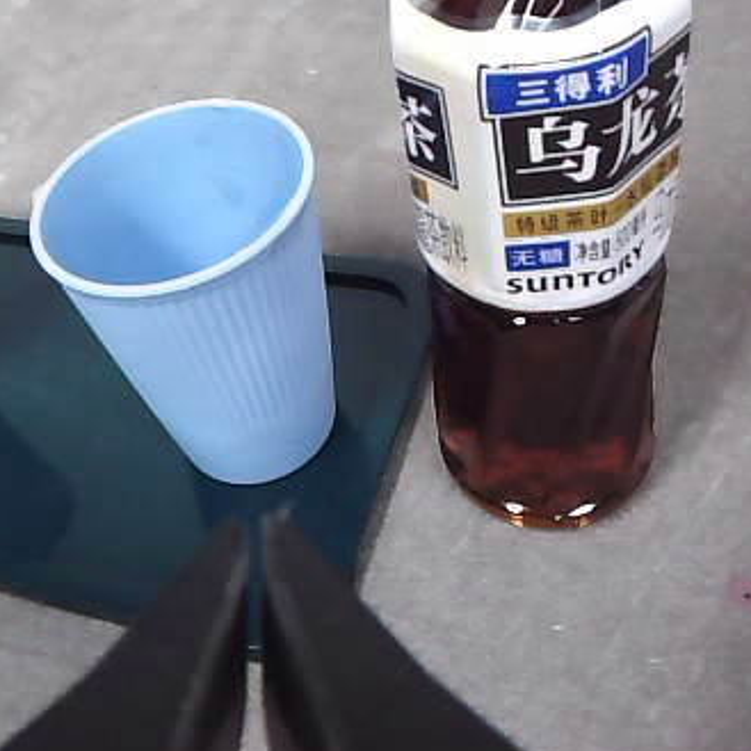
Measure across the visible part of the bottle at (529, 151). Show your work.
Physical span ≈ 5.9 cm
Edge pixels: (407, 151), (679, 151)
Span in the image = 679 - 407 = 272 px
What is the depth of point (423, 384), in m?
0.362
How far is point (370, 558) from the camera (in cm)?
32.0
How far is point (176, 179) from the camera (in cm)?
32.4
